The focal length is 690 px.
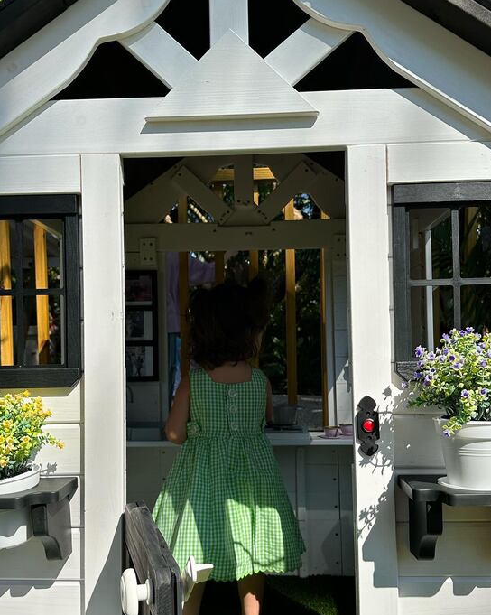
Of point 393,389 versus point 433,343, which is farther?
point 433,343

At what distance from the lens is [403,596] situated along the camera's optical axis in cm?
252

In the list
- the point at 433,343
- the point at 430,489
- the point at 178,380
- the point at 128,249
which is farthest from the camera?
the point at 178,380

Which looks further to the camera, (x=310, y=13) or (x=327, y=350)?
(x=327, y=350)

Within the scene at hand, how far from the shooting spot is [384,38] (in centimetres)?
260

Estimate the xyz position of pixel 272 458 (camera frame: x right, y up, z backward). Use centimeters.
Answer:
(14, -78, -356)

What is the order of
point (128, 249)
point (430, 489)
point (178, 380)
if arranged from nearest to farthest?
point (430, 489)
point (128, 249)
point (178, 380)

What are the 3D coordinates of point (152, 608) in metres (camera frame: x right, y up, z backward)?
(-0.23, -0.74, -1.68)

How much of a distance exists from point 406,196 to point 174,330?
3.06 m

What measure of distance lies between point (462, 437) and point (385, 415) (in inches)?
13.2

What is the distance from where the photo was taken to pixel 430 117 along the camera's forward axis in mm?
2621

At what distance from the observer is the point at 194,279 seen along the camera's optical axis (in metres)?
5.88

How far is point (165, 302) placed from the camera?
519 centimetres

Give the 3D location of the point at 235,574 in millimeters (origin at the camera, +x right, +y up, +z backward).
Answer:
(-51, -1311, -3336)

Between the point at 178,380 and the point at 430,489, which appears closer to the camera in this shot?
the point at 430,489

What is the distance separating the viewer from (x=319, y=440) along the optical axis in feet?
14.7

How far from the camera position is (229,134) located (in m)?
2.63

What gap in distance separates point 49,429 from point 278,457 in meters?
2.19

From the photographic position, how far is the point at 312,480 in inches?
178

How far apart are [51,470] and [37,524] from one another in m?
0.28

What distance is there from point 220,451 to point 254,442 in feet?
0.60

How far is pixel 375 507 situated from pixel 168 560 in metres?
1.02

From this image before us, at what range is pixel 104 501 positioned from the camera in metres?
2.60
